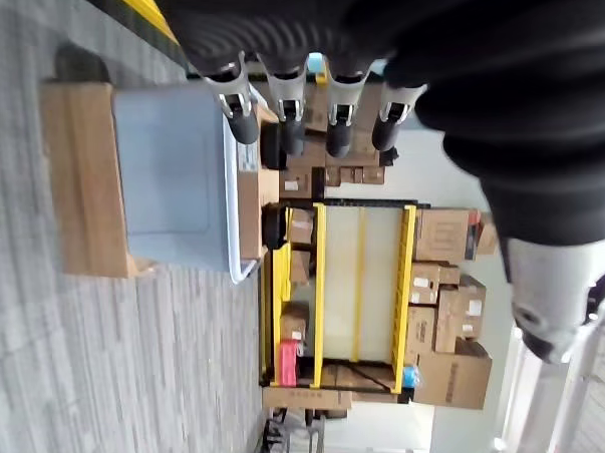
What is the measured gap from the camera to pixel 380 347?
2.811 meters

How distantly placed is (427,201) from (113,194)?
7.755ft

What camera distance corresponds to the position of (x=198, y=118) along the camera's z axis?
72.1cm

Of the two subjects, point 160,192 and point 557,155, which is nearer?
point 557,155

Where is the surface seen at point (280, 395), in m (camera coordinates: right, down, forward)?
(-0.199, 1.478, 2.650)

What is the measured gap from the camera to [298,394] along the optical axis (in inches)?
104.80

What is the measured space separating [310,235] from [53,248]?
170.8 cm

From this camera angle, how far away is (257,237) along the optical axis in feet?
2.483

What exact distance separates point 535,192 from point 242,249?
0.719 metres

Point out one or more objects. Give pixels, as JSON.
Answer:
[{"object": "yellow rack", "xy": [338, 283]}]

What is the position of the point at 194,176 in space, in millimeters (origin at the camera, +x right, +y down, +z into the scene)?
(-255, -116, 742)

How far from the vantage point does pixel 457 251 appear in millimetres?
2321

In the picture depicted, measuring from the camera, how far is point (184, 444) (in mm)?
1409

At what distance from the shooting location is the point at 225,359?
187.0cm

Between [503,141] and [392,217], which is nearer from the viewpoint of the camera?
[503,141]

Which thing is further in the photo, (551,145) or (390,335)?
(390,335)

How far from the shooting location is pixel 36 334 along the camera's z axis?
70.9 centimetres

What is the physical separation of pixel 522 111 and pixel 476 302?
2.671 meters
